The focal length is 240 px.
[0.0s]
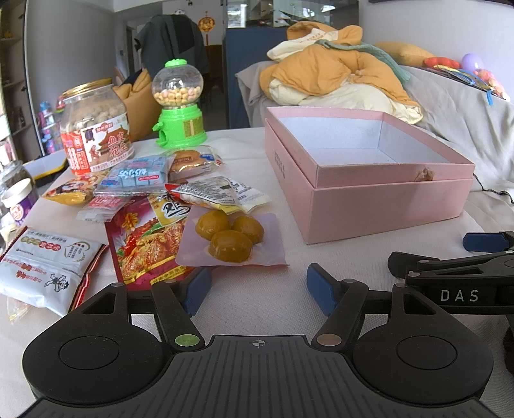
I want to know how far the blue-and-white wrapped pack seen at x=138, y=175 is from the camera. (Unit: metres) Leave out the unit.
0.220
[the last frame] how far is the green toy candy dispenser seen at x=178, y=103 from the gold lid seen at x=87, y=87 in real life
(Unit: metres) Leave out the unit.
0.151
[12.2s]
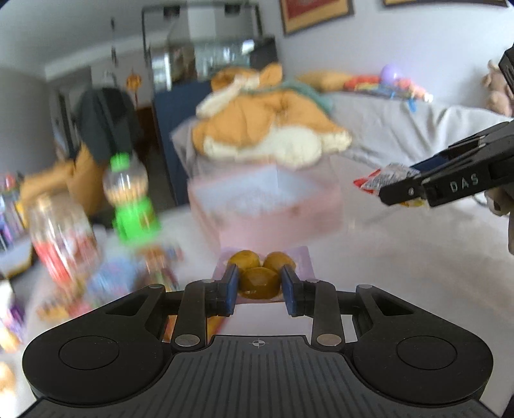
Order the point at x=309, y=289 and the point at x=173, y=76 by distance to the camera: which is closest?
point at x=309, y=289
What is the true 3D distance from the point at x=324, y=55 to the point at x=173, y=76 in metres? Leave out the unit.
1.020
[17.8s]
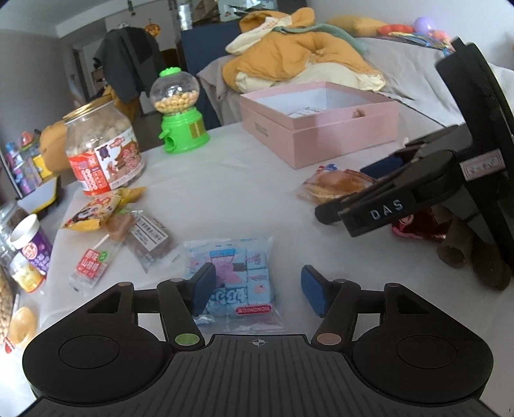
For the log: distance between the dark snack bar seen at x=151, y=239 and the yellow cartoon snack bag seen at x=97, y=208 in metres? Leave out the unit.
0.092
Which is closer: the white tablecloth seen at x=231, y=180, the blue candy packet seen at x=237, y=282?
blue candy packet
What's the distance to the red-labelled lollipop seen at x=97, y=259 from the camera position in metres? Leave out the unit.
0.195
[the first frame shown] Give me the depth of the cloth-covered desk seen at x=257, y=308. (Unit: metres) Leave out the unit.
0.140
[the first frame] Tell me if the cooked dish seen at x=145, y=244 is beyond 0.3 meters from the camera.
no
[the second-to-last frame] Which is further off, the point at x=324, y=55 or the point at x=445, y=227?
point at x=324, y=55
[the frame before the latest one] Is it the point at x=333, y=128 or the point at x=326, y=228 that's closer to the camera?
point at x=326, y=228
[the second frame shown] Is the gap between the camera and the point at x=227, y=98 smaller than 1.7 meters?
yes
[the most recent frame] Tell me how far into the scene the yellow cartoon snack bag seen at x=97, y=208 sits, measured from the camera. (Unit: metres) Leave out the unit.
0.233
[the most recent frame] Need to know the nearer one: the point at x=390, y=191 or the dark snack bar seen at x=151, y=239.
point at x=390, y=191
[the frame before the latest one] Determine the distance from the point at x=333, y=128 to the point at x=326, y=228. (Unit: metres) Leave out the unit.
0.794
